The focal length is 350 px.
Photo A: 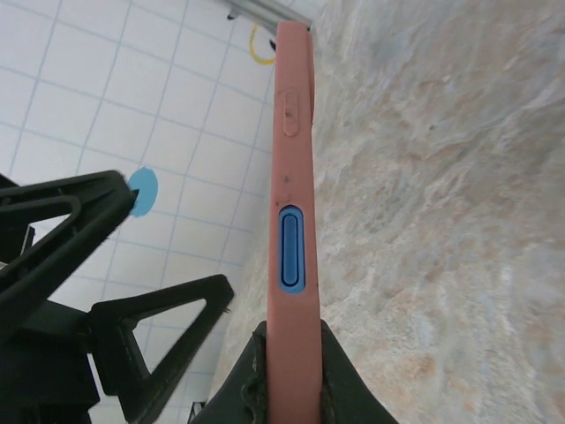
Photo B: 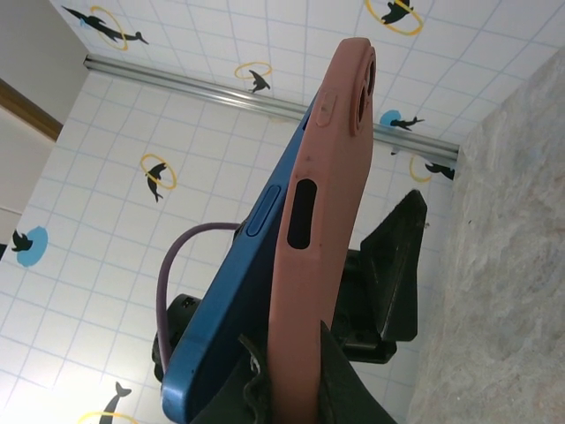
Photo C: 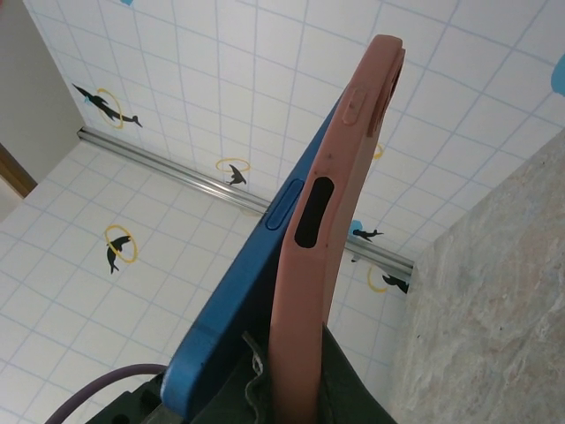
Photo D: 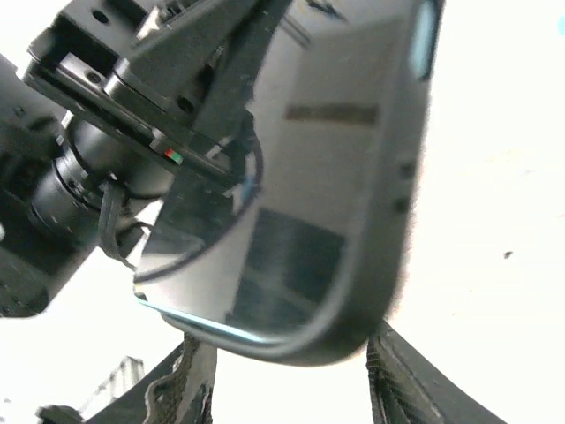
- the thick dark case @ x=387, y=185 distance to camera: 4.8 cm
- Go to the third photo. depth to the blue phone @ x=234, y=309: 8.8 cm
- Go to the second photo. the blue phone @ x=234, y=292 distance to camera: 9.6 cm
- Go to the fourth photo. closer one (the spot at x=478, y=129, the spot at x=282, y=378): the spot at x=282, y=378
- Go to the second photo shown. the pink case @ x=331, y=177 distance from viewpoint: 9.9 cm
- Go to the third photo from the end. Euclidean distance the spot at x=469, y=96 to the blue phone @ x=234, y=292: 69.6 cm
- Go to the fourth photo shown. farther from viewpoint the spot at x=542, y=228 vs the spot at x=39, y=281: the spot at x=542, y=228
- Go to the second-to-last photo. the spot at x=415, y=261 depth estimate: 81.1 cm
